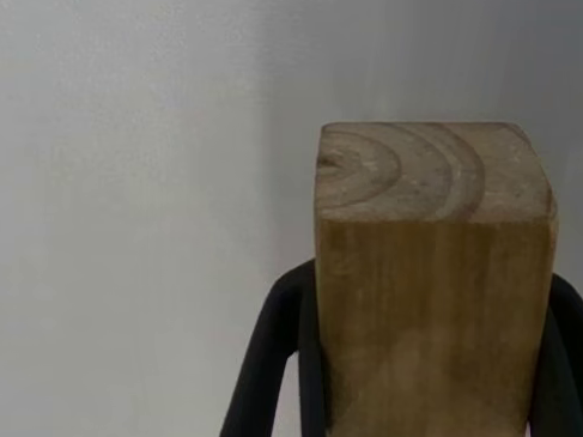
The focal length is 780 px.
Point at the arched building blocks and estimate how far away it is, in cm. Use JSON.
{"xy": [432, 334], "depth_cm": 10.2}
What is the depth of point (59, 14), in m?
0.13
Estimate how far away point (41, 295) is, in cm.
16.1
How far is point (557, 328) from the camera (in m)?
0.10
